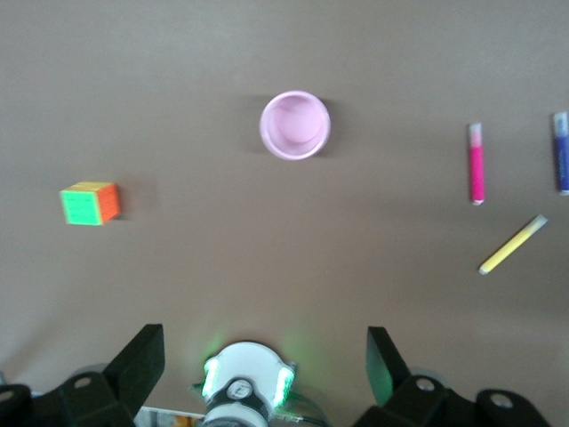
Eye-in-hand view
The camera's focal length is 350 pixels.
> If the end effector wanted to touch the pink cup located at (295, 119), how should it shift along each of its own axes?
2.3cm to the right, then 18.1cm up, then 39.2cm forward
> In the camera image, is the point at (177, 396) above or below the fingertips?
Below
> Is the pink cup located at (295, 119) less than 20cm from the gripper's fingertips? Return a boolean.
False
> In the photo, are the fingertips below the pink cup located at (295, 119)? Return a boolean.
True
